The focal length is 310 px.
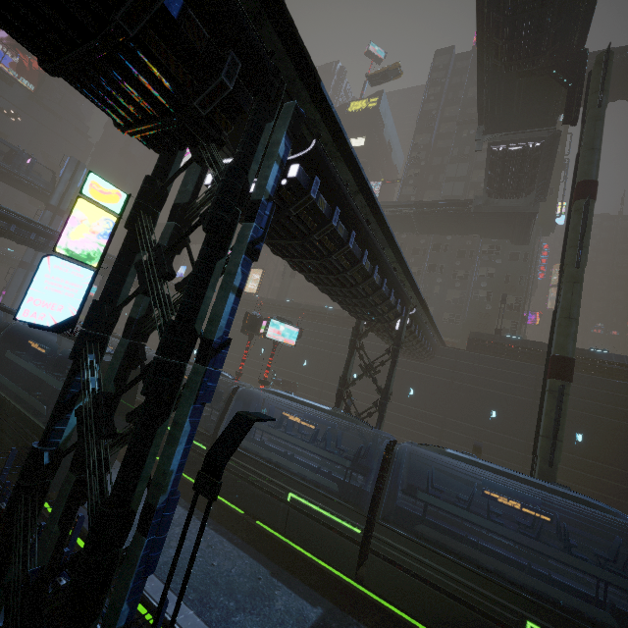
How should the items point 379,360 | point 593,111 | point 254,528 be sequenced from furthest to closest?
1. point 379,360
2. point 593,111
3. point 254,528

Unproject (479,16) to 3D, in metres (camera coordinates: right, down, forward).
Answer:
(10.16, -18.30, 19.30)

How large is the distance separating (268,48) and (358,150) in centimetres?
5482

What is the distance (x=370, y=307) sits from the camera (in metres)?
14.9

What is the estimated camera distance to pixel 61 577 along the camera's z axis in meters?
6.90

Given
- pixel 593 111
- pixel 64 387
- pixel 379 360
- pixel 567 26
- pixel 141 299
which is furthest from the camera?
pixel 379 360

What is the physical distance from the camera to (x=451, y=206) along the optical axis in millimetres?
33031

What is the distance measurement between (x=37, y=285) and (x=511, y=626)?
48.3ft

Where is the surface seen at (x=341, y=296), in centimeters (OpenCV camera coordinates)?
(127, -78, 1423)

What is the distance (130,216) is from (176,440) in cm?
484

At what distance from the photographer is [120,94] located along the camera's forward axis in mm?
5414

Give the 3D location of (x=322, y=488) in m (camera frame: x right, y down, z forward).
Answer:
(0.40, 8.36, 15.07)

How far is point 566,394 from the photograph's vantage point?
13609mm

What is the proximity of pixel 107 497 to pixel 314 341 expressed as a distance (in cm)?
3004

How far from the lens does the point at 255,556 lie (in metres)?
12.5

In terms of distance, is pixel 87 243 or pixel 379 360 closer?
pixel 87 243

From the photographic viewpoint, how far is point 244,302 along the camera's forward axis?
42.3 meters

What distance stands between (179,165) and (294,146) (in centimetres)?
302

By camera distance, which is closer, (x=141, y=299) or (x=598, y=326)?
(x=141, y=299)

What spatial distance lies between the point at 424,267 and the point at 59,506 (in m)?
41.9

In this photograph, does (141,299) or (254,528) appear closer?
(141,299)

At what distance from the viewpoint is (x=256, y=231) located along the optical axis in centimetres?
648

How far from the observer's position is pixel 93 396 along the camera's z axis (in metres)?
5.76
